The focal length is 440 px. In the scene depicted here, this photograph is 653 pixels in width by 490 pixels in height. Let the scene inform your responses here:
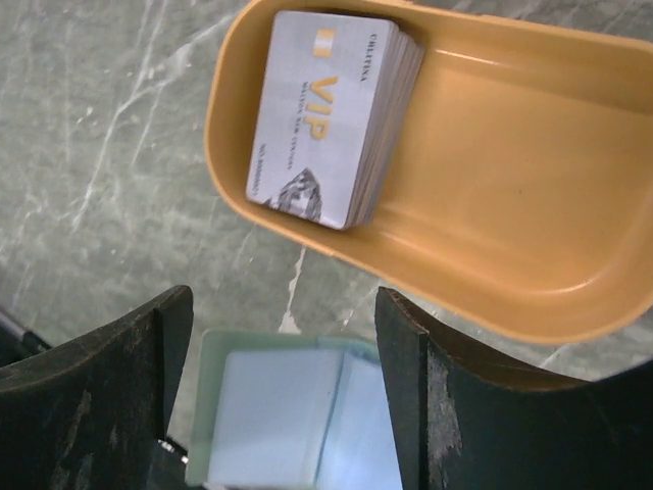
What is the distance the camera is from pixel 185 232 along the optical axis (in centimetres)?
28.3

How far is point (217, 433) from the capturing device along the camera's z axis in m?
0.244

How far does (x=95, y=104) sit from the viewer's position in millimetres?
301

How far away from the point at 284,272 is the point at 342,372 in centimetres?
6.5

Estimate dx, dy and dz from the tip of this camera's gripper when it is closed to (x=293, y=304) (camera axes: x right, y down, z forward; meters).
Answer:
(-0.005, 0.016, 0.106)

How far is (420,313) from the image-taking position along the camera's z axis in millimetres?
118

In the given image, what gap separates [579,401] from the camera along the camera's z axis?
0.152 ft

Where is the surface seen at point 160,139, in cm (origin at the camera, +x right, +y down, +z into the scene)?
(-10.7, -6.8, 27.9)

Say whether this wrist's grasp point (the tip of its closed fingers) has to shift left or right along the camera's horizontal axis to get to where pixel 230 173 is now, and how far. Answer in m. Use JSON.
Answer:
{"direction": "left", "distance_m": 0.033}

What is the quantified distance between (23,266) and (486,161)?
0.388 metres

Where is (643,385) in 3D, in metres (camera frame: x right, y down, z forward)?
(0.028, 0.012, 0.041)

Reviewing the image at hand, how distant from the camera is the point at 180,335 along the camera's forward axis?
0.139m

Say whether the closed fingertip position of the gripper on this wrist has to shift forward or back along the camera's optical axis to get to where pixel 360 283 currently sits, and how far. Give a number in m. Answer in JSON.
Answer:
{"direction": "forward", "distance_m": 0.085}

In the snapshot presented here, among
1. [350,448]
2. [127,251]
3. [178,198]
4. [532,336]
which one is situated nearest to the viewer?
[532,336]

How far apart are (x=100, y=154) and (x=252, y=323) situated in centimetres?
16.7

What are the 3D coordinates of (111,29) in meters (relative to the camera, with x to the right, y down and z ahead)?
(-0.143, -0.143, 0.283)

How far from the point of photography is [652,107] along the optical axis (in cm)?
16.4

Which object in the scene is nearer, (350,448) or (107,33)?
(350,448)

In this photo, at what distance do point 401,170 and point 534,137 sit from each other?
0.056 meters

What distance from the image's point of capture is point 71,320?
1.166 ft

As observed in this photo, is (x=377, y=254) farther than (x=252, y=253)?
No

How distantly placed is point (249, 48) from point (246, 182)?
0.204 ft

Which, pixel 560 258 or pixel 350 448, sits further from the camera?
pixel 350 448

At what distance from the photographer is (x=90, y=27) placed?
11.47 inches

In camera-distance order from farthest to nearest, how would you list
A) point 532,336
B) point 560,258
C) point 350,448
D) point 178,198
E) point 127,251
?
1. point 127,251
2. point 178,198
3. point 350,448
4. point 560,258
5. point 532,336

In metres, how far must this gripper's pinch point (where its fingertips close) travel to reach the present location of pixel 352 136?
0.080

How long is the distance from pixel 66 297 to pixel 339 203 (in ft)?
0.913
